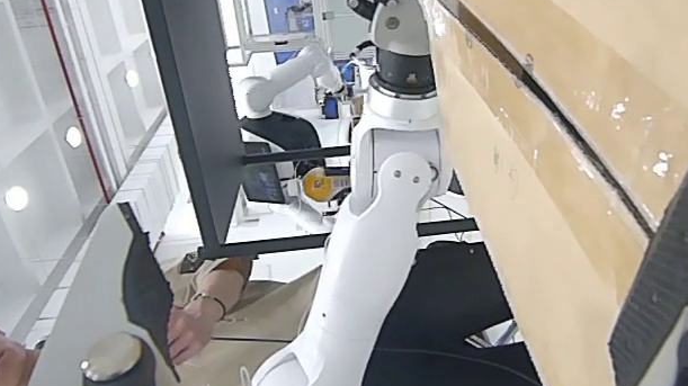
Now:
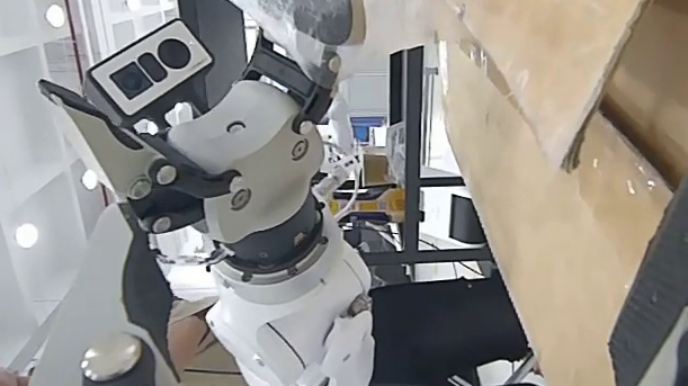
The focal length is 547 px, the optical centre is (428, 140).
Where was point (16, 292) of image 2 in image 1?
[14, 253]
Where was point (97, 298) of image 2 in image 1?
on the gripper
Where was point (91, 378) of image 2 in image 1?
on the gripper
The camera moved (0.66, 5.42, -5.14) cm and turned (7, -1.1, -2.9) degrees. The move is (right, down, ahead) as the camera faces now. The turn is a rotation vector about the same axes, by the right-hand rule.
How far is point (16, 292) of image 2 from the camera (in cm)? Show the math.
In image 1: (14, 253)
Lens distortion: too large to triangulate
Depth by eye: about 443.0 cm
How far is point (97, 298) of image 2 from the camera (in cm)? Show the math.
In image 1: it moves with the camera, so can't triangulate
Depth by eye: about 9.1 cm
